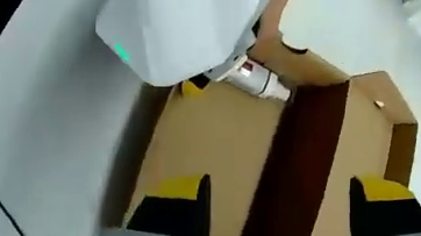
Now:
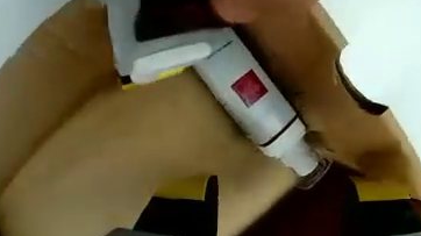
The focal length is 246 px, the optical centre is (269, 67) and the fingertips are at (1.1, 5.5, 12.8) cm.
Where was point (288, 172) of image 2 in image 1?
[278, 100]
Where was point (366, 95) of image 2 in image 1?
[297, 44]
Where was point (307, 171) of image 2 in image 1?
[287, 96]
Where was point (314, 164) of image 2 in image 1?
[288, 91]
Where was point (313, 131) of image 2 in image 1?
[280, 75]
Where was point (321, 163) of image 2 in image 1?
[291, 89]
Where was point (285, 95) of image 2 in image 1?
[261, 64]
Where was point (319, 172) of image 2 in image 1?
[293, 93]
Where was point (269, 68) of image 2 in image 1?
[249, 53]
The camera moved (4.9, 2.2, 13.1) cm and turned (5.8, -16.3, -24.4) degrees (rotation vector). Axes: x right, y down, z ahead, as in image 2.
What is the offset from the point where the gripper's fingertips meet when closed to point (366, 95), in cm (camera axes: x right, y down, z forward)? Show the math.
Same point in image 1: (297, 44)
Lens distortion: small
Corrected for the turn = (297, 44) rotated by (-5.8, 16.3, 24.4) degrees = (372, 98)
Shift in x = 372 - 366 = 6 px, too small to triangulate
Depth by eye: about 19.0 cm
Right of the camera: about 8.0 cm
Down from the camera: about 2.3 cm
Offset = (right, down, depth) - fingertips = (8.0, 2.3, 19.0) - (1.1, 5.5, 12.8) = (6.9, -3.2, 6.2) cm
Would the fingertips close on that exact spot? no
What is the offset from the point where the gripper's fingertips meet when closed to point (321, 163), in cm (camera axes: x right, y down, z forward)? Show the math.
Same point in image 1: (291, 89)
Lens distortion: too large to triangulate
Depth by eye: about 15.6 cm
Right of the camera: about 3.5 cm
Down from the camera: about 6.5 cm
Offset = (right, down, depth) - fingertips = (3.5, 6.5, 15.6) - (1.1, 5.5, 12.8) = (2.4, 1.0, 2.8) cm
Would the fingertips close on that exact spot? no
